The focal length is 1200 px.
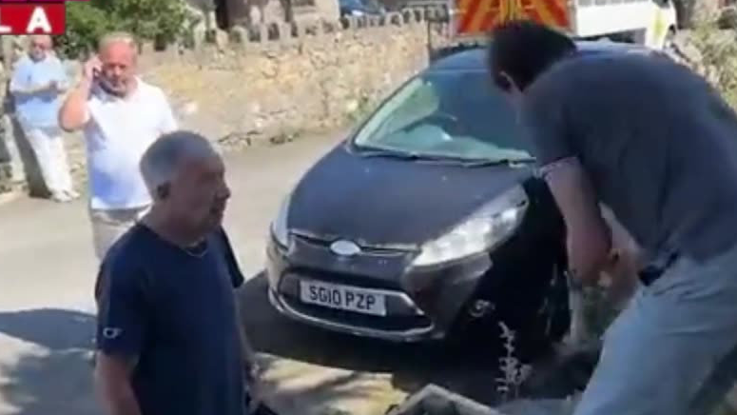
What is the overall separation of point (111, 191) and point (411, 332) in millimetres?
1746

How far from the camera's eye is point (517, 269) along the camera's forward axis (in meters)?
6.36

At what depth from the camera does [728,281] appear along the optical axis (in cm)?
291

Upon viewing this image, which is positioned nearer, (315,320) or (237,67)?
(315,320)

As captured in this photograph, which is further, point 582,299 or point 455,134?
point 455,134

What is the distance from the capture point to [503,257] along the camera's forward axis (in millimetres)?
6334

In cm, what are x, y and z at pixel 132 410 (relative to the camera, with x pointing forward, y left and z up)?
(323, 62, -54)

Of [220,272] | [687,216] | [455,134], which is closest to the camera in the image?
[687,216]

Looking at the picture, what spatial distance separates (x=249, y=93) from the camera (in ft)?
51.0

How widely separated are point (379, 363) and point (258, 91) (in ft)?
30.6

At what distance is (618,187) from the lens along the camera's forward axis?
301 cm

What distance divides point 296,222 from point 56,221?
5.22 m

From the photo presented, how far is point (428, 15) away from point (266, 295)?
487 inches

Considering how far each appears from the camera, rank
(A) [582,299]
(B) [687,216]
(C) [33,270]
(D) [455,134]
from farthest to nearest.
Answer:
(C) [33,270]
(D) [455,134]
(A) [582,299]
(B) [687,216]

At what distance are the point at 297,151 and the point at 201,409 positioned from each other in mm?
11772

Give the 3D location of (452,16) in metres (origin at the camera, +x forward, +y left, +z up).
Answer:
(11.55, -0.80, 1.82)

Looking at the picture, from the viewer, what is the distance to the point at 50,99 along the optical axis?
11.8m

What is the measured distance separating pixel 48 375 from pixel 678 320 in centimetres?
497

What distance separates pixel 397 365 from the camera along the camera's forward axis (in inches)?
265

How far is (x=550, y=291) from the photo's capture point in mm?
6381

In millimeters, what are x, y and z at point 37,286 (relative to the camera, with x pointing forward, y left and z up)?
(9166, 2456, -588)

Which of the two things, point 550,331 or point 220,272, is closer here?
point 220,272

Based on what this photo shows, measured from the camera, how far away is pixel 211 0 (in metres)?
30.4
